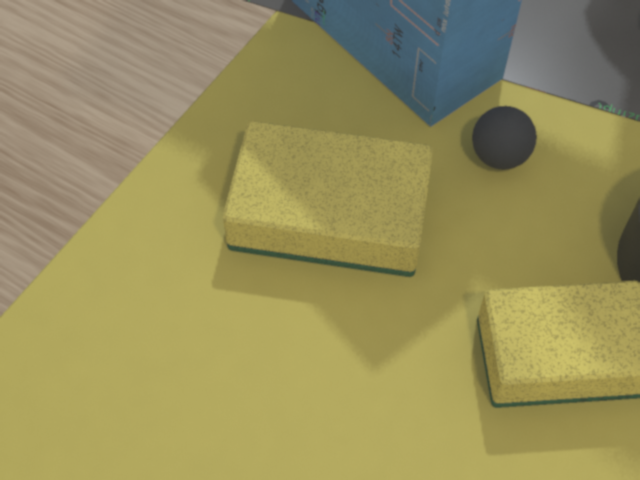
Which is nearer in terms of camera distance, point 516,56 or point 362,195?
point 362,195

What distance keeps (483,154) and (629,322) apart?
0.140 m

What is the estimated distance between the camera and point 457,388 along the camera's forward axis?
1.778 feet

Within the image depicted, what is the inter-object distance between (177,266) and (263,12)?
1.103 m

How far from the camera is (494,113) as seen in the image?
0.597 meters

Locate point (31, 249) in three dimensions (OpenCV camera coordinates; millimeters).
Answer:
(-406, 13, 1372)

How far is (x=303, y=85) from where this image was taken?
2.157 feet

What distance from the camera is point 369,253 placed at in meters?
0.563

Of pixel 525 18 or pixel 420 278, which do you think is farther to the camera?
pixel 525 18

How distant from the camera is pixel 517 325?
524 mm

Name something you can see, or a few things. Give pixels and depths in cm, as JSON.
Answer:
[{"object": "sponge", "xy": [561, 343], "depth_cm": 51.8}]

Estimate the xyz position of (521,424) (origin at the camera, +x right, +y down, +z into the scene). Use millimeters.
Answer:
(110, 100, 531)

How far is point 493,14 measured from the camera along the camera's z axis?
23.06 inches

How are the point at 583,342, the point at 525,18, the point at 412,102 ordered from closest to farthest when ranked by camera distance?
the point at 583,342, the point at 412,102, the point at 525,18

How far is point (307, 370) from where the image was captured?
1.797 ft

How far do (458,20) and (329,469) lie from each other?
0.863 feet

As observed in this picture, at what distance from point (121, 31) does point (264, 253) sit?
1.105 meters

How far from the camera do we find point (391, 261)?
0.566m
